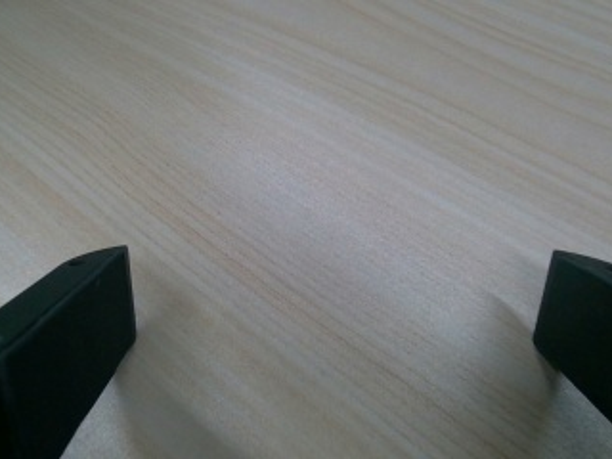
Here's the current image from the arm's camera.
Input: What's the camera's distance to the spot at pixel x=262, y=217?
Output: It's 0.111 meters away.
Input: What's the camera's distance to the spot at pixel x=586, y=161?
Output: It's 0.122 meters away.
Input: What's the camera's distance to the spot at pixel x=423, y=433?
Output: It's 0.089 meters away.
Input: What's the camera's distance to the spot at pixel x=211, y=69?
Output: It's 0.135 meters away.
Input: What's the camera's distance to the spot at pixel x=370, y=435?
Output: It's 0.088 meters away.
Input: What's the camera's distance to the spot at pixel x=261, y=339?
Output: It's 0.096 meters away.
